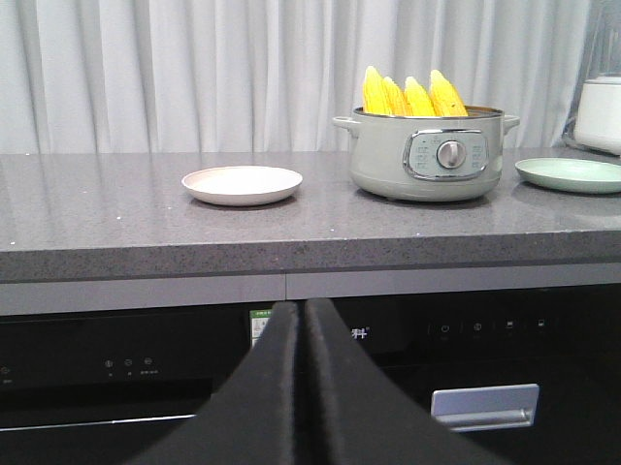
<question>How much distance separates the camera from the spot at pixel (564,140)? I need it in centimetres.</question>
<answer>124.4</answer>
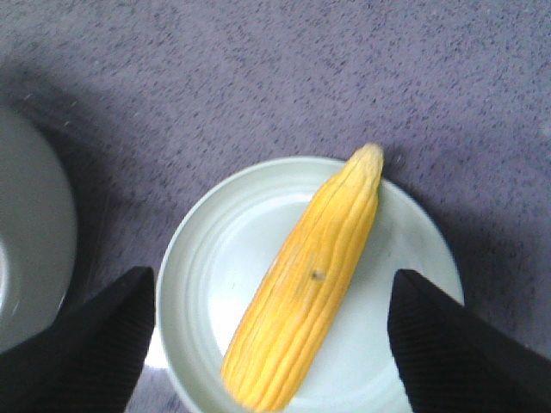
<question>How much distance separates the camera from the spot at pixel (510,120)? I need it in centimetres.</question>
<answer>30.8</answer>
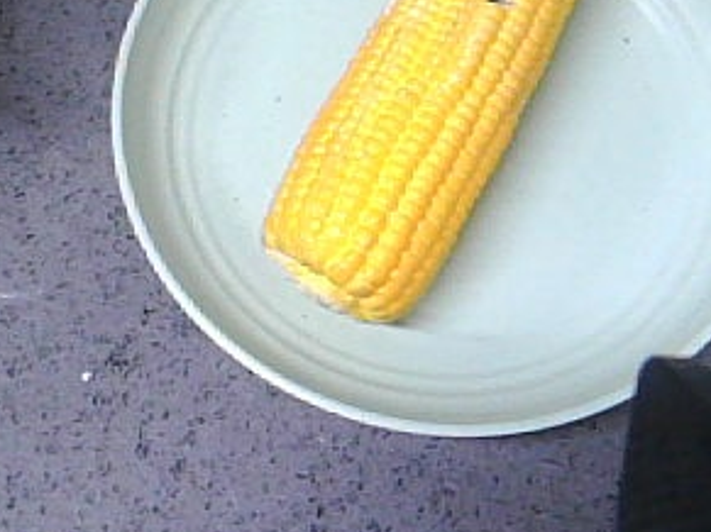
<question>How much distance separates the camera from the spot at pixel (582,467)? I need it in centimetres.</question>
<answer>34.8</answer>
